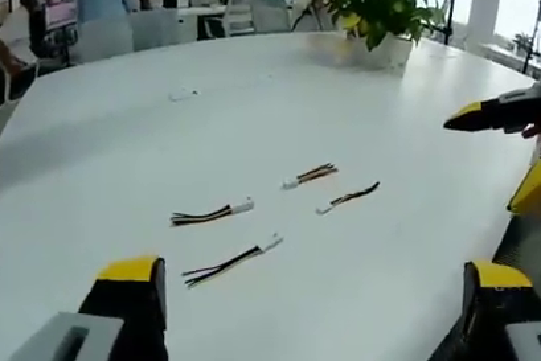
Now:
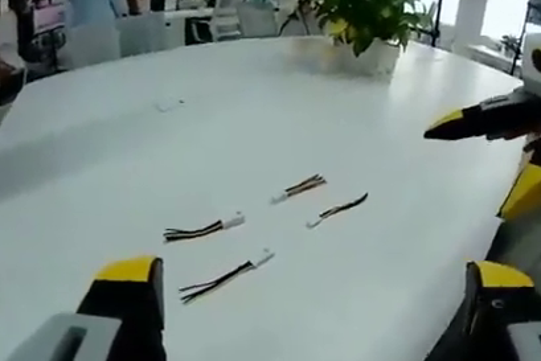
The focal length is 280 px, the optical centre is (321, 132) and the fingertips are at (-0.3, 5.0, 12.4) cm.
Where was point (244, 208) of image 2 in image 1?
[254, 193]
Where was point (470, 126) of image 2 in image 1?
[487, 119]
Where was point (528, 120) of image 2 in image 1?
out of view
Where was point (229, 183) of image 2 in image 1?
[239, 169]
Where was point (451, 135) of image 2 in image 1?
[469, 127]
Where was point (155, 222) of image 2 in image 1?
[161, 208]
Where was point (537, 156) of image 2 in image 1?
out of view
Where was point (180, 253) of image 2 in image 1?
[187, 237]
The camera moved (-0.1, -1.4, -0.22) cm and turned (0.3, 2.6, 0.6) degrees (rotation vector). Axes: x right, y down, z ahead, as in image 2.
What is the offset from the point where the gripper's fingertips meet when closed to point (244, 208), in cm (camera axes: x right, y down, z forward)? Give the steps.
Match in image 1: (254, 193)
Lens distortion: too large to triangulate
Depth by eye ≈ 30.9 cm
Right of the camera ≈ -9.0 cm
Down from the camera ≈ 8.8 cm
From the fingertips = (right, down, depth) - fingertips = (-9.0, 8.8, 30.9) - (-0.3, 5.0, 12.4) = (-8.7, 3.8, 18.5) cm
Between the fingers? no
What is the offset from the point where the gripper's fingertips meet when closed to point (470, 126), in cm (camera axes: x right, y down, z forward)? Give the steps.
Match in image 1: (487, 119)
Lens distortion: too large to triangulate
Depth by eye ≈ 22.2 cm
Right of the camera ≈ 13.1 cm
Down from the camera ≈ -0.6 cm
From the fingertips = (right, down, depth) - fingertips = (13.1, -0.6, 22.2) - (-0.3, 5.0, 12.4) = (13.4, -5.6, 9.8) cm
Between the fingers? no
